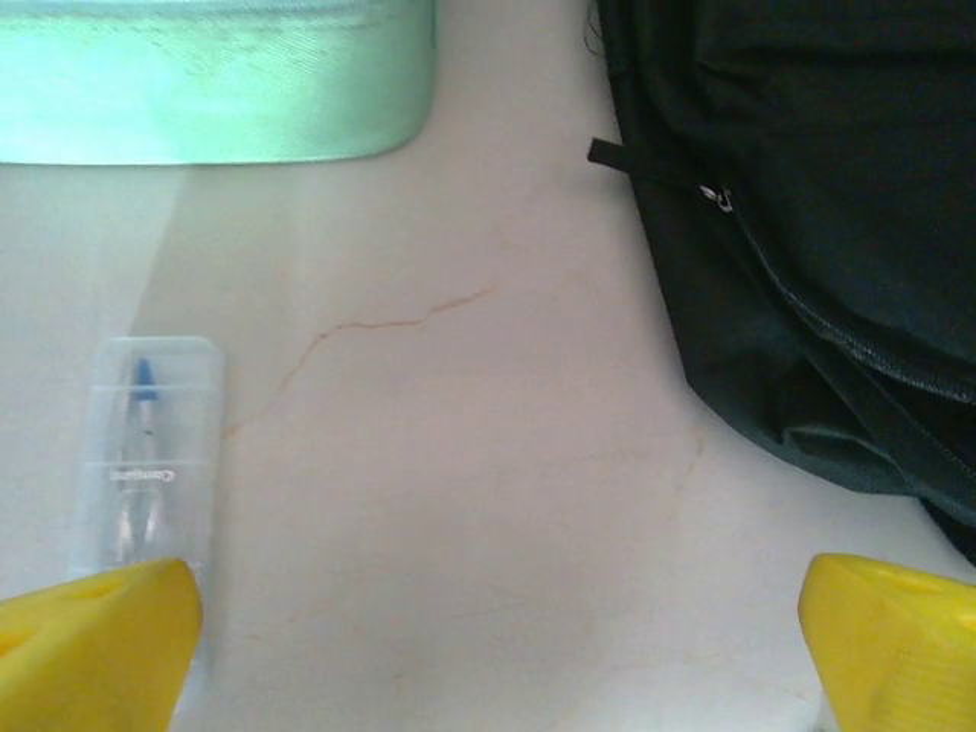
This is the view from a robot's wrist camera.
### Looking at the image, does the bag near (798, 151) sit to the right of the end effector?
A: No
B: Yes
B

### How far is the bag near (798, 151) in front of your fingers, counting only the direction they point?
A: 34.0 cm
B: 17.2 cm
B

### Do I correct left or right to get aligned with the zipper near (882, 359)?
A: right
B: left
A

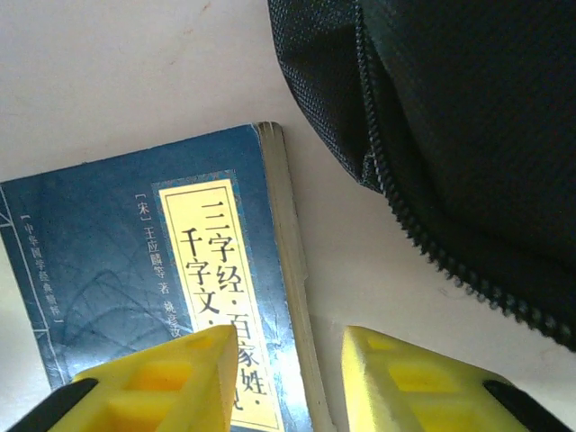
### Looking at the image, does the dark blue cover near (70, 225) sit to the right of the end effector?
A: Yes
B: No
B

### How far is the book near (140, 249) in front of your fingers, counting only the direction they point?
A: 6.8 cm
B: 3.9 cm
B

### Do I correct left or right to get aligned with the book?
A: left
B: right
A

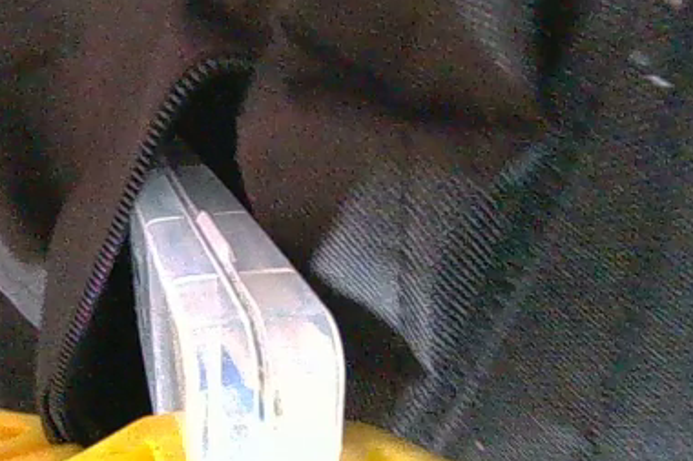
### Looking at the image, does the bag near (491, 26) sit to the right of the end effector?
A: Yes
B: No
A

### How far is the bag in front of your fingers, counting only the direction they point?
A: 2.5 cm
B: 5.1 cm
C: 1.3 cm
A

